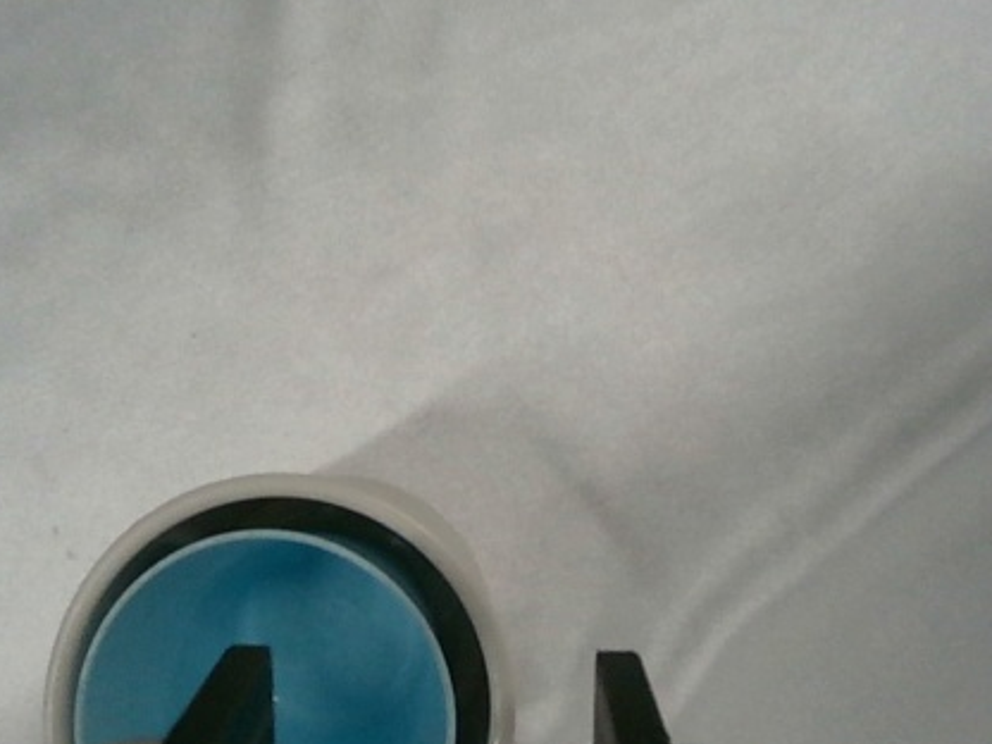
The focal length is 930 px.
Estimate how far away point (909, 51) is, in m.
0.280
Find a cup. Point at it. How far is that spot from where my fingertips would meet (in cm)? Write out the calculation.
Where the fingertips would meet: at (431, 719), depth ≈ 16.4 cm
Cup: at (335, 573), depth ≈ 19.3 cm
Ahead = object depth − fingertip depth = 19.3 − 16.4 = 2.9 cm
Right of the fingertips ≈ -2.2 cm
Down from the fingertips ≈ -2.0 cm
Distance = √(ahead² + right² + down²) = √(2.9² + (-2.2)² + (-2.0)²) = 4.2 cm
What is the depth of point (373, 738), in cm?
18.9
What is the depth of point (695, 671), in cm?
26.7
